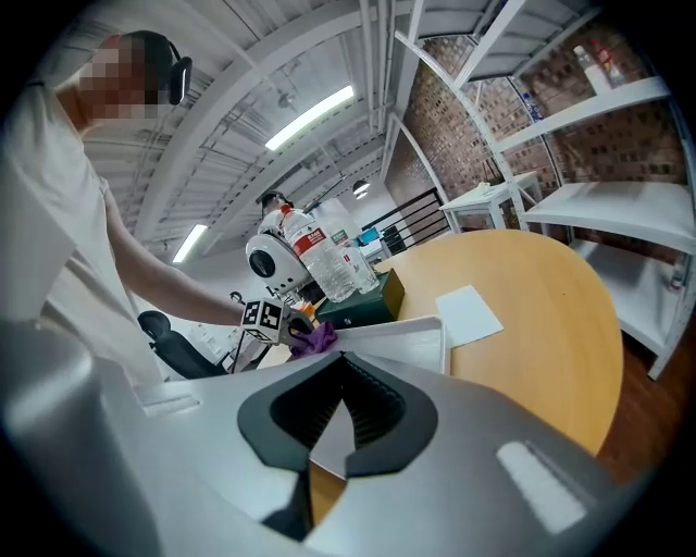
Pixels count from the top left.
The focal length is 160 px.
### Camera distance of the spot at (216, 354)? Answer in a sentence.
Judging by eye, the spot at (216, 354) is 254.6 centimeters from the camera.

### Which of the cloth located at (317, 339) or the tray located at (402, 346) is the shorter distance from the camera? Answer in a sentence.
The cloth located at (317, 339) and the tray located at (402, 346) differ in depth, and the closer of them is the tray.

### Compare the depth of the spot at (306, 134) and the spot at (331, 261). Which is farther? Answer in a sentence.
Comparing the spot at (306, 134) with the spot at (331, 261), the object at greater depth is the spot at (306, 134).

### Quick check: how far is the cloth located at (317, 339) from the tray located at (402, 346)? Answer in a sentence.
The direct distance between the cloth located at (317, 339) and the tray located at (402, 346) works out to 21.3 centimeters.

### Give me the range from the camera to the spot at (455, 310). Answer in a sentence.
The spot at (455, 310) appears at a camera distance of 28.0 centimeters.

